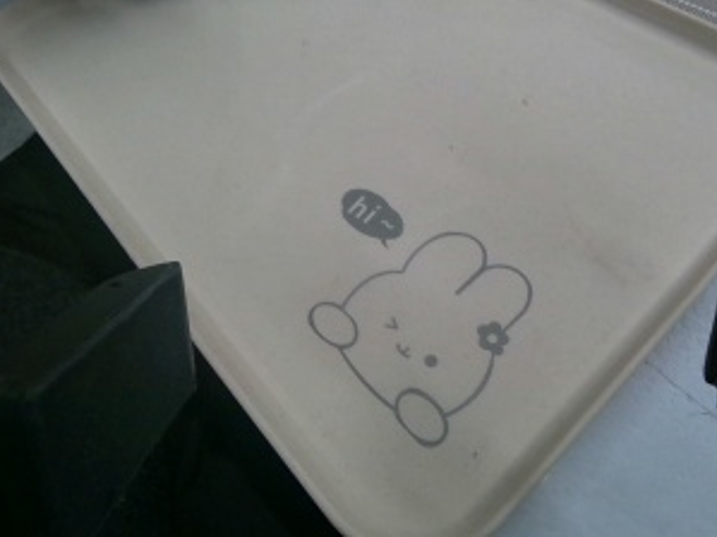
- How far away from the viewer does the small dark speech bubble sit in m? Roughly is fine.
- Roughly 0.22 meters.
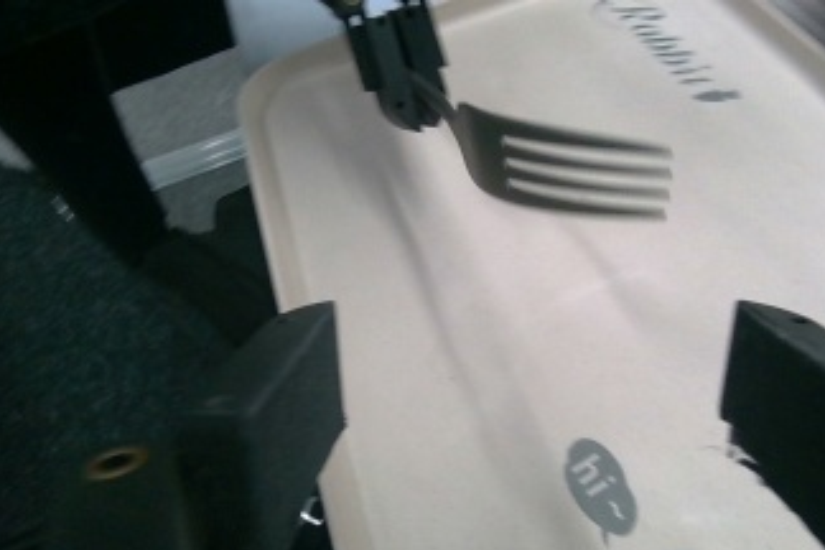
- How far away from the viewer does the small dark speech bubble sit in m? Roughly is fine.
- Roughly 0.18 meters.
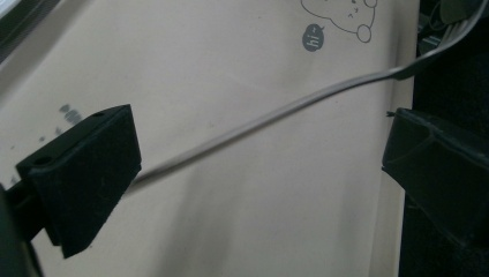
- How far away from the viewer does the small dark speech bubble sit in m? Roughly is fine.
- Roughly 0.21 meters.
